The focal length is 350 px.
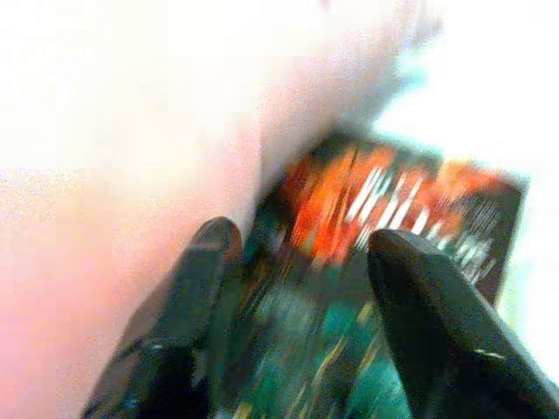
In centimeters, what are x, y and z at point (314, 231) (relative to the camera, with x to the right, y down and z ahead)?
(2.1, 1.4, 20.5)

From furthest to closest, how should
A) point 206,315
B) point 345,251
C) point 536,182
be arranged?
1. point 536,182
2. point 345,251
3. point 206,315

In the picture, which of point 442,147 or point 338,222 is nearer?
point 338,222

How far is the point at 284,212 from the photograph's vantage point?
0.213m

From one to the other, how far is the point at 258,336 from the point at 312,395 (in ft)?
0.115

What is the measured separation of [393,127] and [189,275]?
0.823ft

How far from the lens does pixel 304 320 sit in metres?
0.174

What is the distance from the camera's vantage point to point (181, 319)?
0.060m

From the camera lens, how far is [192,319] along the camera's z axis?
0.060 metres

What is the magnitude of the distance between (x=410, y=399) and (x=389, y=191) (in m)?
0.163

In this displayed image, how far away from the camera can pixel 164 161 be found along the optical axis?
9.7 cm

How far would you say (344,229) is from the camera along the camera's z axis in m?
0.206

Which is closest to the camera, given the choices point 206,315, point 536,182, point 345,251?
point 206,315

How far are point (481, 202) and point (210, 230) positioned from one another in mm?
196

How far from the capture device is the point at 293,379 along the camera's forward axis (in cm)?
15.8

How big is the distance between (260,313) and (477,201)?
0.149 metres

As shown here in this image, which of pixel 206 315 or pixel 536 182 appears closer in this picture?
pixel 206 315

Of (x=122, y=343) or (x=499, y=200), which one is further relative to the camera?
(x=499, y=200)

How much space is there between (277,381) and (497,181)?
193mm

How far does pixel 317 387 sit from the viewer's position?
15.6cm

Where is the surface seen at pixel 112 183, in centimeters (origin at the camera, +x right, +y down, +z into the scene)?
(-4.0, -0.6, 8.6)

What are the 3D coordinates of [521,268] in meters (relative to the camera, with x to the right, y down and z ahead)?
(0.136, 0.034, 0.198)

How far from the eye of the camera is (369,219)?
210 mm
